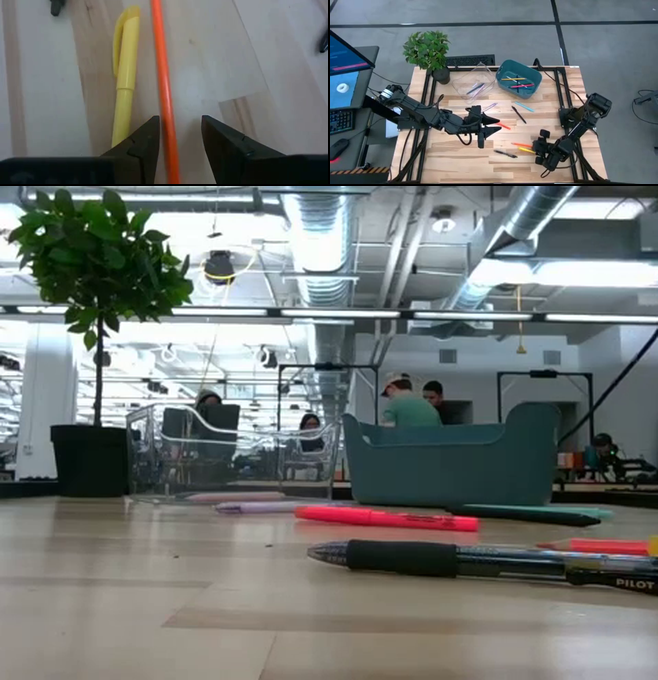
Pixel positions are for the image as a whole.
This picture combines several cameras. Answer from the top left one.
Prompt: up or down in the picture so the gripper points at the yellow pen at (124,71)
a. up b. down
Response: a.

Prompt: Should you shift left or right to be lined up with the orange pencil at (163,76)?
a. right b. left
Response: b.

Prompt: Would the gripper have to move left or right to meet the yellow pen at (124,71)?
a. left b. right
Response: a.

